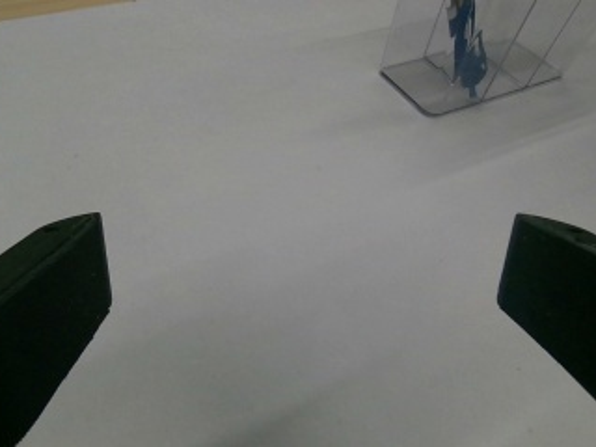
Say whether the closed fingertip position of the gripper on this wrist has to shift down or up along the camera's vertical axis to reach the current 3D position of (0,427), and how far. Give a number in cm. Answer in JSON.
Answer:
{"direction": "down", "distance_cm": 2.3}

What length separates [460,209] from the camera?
22.6 cm

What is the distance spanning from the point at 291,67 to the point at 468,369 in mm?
225

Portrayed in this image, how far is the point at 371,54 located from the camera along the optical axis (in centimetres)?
31.3

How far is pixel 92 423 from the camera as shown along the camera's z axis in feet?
0.471

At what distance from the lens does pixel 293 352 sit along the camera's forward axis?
16.8 cm

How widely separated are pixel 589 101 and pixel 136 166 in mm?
314

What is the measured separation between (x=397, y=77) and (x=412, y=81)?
0.43 inches

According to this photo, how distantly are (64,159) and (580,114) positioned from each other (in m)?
0.336

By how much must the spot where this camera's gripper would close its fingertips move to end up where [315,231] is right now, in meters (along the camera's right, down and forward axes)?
(0.005, -0.003, 0.093)

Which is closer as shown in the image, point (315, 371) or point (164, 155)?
point (315, 371)

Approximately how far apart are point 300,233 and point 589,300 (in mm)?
140

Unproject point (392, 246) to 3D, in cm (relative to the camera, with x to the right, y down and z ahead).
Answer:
(4.7, 1.2, 20.6)

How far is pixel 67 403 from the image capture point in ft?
0.482

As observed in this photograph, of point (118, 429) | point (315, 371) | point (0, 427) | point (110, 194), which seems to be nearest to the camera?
point (0, 427)

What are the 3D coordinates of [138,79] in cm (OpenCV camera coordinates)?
(-10.8, -9.8, 26.9)

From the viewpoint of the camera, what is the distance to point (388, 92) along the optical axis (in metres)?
0.286

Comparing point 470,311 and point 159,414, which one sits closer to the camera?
point 159,414

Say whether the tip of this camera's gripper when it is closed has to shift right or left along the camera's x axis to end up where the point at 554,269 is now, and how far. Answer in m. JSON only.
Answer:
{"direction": "right", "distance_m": 0.047}

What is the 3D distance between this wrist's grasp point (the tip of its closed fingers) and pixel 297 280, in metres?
0.078

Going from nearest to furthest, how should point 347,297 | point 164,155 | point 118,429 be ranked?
point 118,429, point 347,297, point 164,155

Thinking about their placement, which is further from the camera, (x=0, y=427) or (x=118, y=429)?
(x=118, y=429)

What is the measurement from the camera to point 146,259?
187 mm

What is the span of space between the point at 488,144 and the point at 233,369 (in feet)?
0.683

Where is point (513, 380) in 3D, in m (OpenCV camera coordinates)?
(0.089, 0.065, 0.171)

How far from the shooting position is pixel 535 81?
30.8 centimetres

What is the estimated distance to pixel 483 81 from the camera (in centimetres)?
27.6
